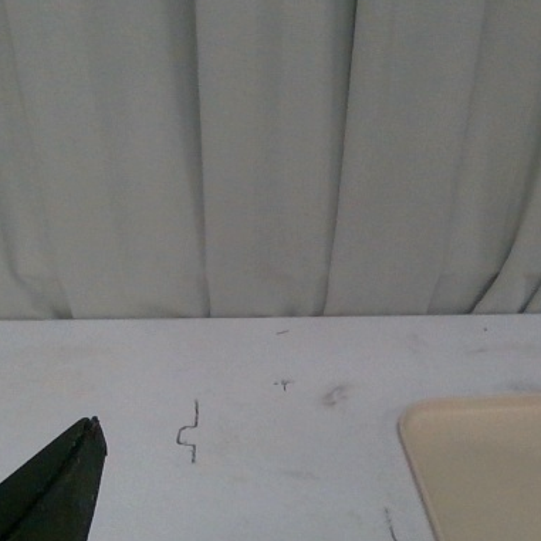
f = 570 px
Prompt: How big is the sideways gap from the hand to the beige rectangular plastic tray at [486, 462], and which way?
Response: right: 156 mm

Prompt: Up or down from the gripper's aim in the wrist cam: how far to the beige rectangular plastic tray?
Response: down: 248 mm

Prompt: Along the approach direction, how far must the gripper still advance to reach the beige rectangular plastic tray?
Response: about 232 mm

